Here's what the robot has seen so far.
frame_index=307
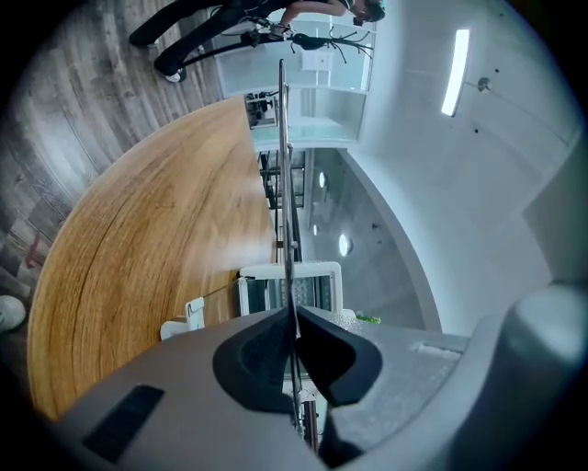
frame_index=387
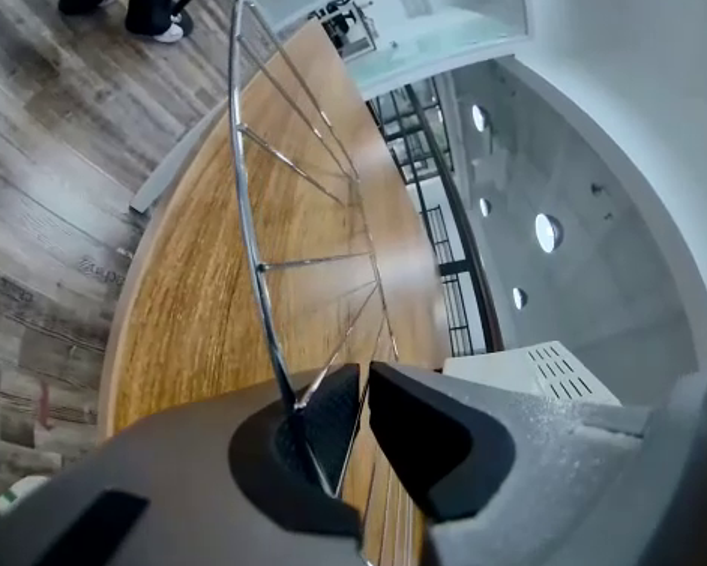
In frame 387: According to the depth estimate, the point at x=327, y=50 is 23.5 cm from the camera.
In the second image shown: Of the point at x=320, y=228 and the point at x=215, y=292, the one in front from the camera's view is the point at x=215, y=292.
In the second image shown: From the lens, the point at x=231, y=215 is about 9.5 cm away.
